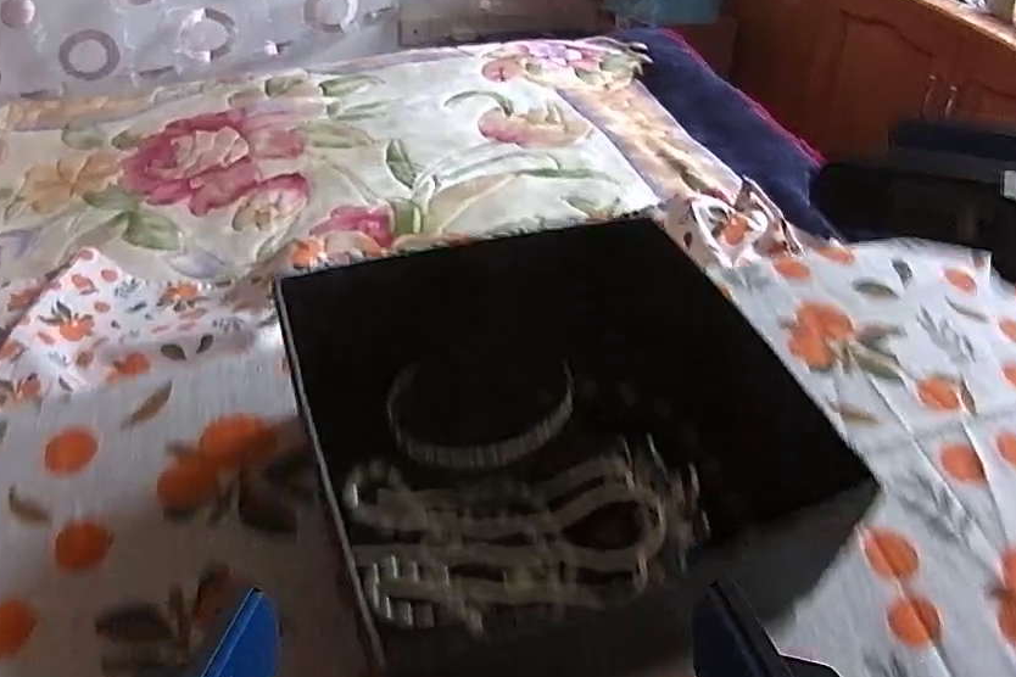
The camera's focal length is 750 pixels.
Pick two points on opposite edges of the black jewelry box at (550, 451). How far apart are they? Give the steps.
Real size ≈ 13.8 cm
Edge pixels: (330, 514), (796, 382)
Apparent size = √((796 − 330)² + (514 − 382)²) = 484 px
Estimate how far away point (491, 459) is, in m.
0.214
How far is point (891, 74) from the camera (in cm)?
129.6
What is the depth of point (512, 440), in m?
0.217
